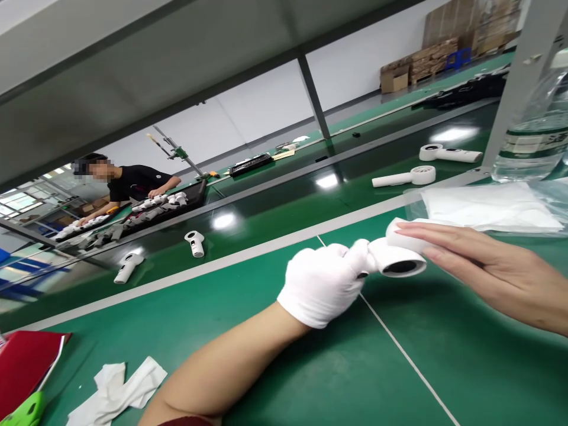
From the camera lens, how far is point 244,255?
1.382 feet

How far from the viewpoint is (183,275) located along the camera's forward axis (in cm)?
41.1

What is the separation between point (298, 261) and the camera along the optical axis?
0.708 feet

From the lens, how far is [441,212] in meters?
0.34

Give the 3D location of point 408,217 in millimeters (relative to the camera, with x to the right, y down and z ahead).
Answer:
(230, 10, 366)

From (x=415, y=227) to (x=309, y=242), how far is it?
227mm

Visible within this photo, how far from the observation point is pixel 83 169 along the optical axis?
130.3 cm

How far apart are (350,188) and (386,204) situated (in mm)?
146

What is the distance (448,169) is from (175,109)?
106.4cm

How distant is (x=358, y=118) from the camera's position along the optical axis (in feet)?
4.20

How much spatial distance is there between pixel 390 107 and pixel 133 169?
6.502 feet

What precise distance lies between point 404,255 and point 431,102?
1.21m

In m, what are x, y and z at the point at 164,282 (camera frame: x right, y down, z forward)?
(-0.280, 0.216, 0.410)

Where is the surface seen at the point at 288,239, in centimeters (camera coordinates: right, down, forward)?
(0.8, 8.0, 42.3)

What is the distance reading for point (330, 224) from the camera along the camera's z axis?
1.392 feet

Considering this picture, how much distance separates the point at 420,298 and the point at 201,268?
40.2cm

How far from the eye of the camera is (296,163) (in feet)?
3.50

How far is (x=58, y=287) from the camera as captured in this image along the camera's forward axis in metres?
1.82
